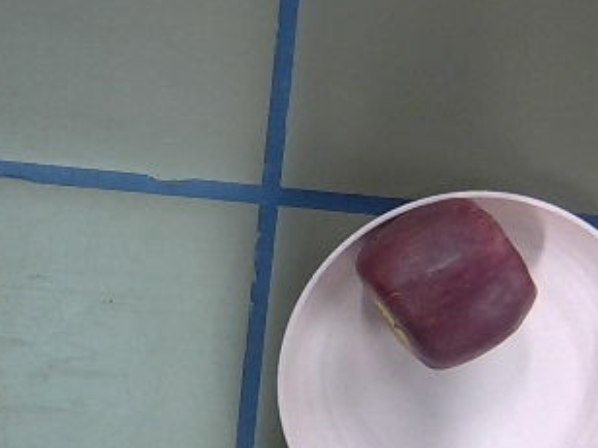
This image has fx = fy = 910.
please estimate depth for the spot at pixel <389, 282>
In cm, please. Estimated at 41.1cm.
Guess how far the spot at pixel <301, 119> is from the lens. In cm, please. Depth: 46.9cm.
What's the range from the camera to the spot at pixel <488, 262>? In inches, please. About 16.0in.
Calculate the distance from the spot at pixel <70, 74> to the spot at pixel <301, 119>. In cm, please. Around 12.0cm.
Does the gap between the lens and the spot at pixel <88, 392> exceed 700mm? No.
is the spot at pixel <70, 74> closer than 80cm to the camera Yes.
